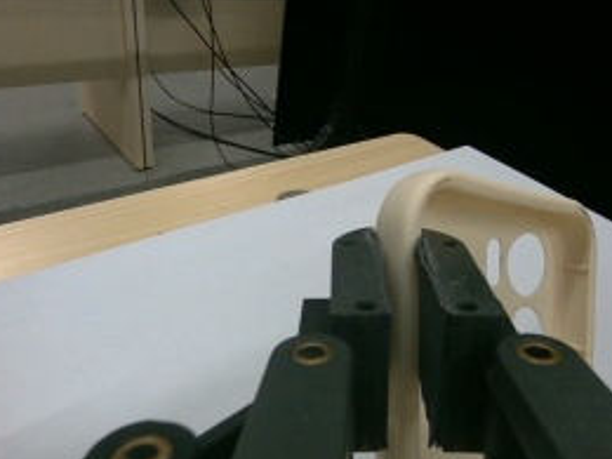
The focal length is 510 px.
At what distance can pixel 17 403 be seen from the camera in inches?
11.04

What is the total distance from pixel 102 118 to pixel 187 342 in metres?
1.753

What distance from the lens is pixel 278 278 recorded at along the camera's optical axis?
384mm

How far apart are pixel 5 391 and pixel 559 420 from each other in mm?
305

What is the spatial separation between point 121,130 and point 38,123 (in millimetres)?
431

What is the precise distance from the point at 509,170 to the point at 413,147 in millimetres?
130

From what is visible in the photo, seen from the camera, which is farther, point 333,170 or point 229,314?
point 333,170

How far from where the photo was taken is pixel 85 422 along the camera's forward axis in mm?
275

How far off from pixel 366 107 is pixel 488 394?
1457 mm

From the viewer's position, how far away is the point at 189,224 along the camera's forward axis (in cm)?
46.0

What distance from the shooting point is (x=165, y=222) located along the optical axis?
46.0 cm

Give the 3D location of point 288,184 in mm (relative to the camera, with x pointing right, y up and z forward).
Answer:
(-17, 46, 533)

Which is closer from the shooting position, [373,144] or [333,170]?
[333,170]

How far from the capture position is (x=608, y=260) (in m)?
0.440

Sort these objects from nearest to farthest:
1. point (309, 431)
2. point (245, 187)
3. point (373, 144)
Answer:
point (309, 431), point (245, 187), point (373, 144)

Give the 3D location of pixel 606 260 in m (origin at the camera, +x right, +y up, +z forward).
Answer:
(0.274, -0.028, 0.440)

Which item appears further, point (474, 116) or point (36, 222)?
point (474, 116)

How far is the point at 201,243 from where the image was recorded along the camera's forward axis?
409 mm

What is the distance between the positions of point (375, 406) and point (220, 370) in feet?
0.808

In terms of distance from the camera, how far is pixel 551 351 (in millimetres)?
68

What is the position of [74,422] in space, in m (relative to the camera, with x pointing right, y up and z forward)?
(-0.120, -0.100, 0.274)

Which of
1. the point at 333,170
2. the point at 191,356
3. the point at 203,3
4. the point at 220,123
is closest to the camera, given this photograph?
the point at 191,356

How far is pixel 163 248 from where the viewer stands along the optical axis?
39.9cm
